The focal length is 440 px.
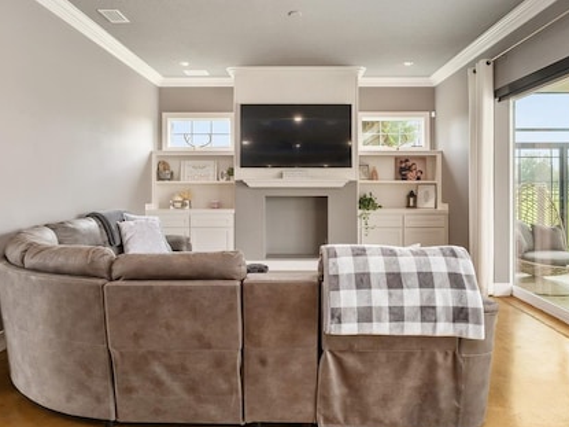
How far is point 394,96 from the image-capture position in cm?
674

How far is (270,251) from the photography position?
6.71 m

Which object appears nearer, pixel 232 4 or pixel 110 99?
pixel 232 4

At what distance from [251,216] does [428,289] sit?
170 inches

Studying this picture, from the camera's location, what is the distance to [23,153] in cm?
350

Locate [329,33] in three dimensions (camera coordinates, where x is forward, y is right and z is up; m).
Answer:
(4.62, 0.49, 1.93)

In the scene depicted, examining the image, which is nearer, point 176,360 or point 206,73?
point 176,360

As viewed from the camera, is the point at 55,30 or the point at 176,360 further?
the point at 55,30

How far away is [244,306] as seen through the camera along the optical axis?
6.97 ft

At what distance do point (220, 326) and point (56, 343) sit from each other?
84 cm

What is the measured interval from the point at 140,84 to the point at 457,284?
5.26 metres

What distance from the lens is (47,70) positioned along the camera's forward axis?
3785 millimetres

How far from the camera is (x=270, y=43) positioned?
4.97 metres

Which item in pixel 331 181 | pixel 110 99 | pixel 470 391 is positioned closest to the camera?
pixel 470 391

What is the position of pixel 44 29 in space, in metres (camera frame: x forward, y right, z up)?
(3.74, -2.03, 1.56)

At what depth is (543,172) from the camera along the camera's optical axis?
4.14 m

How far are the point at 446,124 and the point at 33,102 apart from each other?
503cm

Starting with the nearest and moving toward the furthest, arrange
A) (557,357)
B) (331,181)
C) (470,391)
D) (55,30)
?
(470,391) → (557,357) → (55,30) → (331,181)

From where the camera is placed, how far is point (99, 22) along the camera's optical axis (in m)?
4.40

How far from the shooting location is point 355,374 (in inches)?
84.1

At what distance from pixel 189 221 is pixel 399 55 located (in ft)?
11.9

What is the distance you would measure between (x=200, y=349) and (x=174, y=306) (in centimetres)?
24

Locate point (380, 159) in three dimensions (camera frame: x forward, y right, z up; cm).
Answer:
(676, 149, 84)
